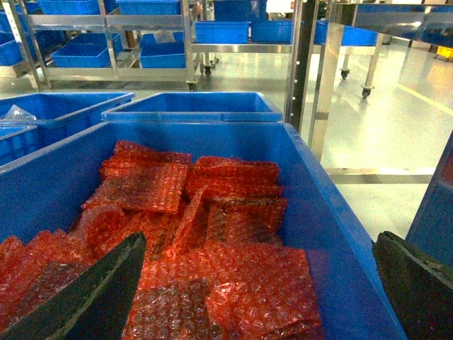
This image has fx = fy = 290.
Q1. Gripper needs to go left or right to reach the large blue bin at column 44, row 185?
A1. left

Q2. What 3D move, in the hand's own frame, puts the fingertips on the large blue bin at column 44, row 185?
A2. Left by 242 mm; down by 115 mm; forward by 215 mm

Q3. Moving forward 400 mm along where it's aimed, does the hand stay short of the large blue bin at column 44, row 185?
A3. No

